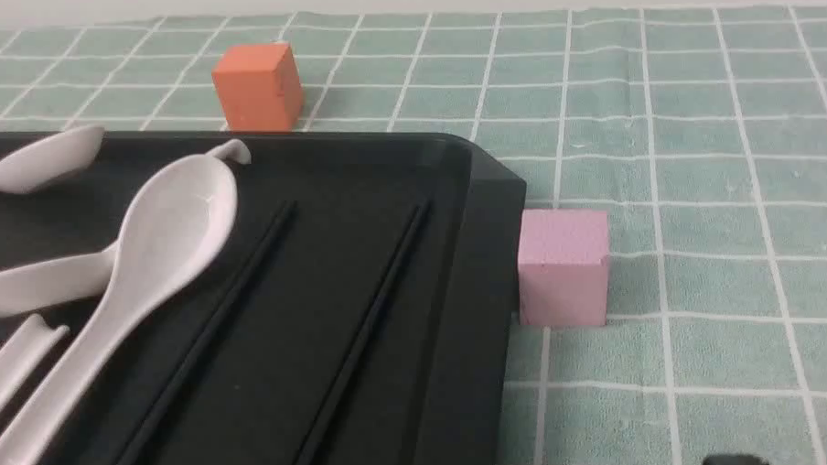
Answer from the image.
### What depth would a depth sensor at the camera report for the pale pink cube?
A. 213 mm B. 145 mm C. 459 mm D. 312 mm
D

### Hey, how wide's the pale pink cube?
A. 12 mm B. 34 mm C. 20 mm D. 59 mm
B

